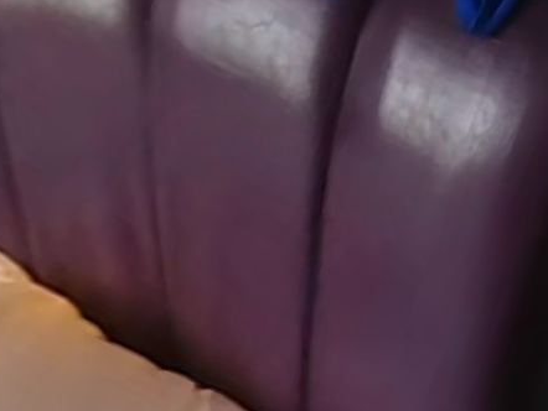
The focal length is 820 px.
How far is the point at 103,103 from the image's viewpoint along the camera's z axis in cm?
77.5

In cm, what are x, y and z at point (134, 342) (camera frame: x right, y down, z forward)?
(-14.9, 14.7, 92.2)

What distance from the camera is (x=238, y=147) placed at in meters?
0.733

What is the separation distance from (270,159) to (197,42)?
0.403 feet

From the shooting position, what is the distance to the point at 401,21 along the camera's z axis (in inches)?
21.89

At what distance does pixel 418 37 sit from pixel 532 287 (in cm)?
46.8

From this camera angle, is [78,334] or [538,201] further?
[78,334]

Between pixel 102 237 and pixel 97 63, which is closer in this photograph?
pixel 97 63

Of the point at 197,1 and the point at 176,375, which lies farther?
the point at 176,375

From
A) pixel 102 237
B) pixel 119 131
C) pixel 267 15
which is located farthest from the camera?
pixel 102 237

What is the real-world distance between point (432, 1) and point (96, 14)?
12.72 inches

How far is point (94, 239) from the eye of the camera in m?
0.873

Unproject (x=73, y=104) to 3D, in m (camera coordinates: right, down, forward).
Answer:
(-0.184, -0.094, 0.792)

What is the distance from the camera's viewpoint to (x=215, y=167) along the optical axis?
0.760 metres

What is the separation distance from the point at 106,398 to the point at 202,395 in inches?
3.75

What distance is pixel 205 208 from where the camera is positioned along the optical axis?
797mm

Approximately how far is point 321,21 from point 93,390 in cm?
45.9

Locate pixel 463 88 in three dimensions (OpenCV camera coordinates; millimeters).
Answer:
(121, -75, 517)

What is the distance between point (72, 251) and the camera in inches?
35.43

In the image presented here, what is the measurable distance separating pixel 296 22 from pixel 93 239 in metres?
0.383

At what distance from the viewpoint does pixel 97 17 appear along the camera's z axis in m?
0.726

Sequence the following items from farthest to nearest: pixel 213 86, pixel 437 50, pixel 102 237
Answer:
1. pixel 102 237
2. pixel 213 86
3. pixel 437 50

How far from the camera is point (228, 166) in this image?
2.472 feet
